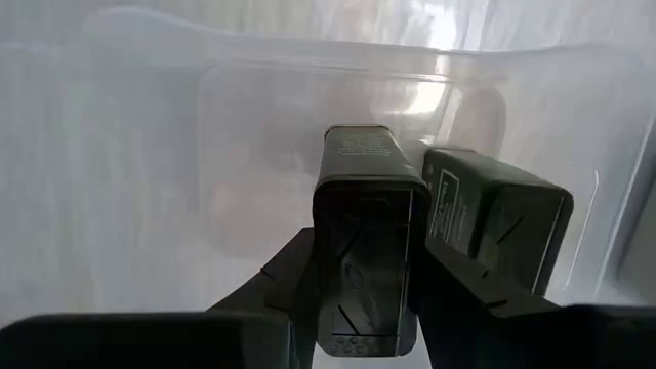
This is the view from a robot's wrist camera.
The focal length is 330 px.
> Compared with point <108, 22>, is the dark spice tin @ <365, 226> farther from the camera? (Y/N)
N
> Say whether point <314, 172> is located less than 490 mm from the camera that shot this. (Y/N)
Y
> Tell me how far into the scene point <414, 21> sits, measured from the camera. No need to be exact. Answer in a sentence.
Point <414, 21> appears at a camera distance of 174 mm.
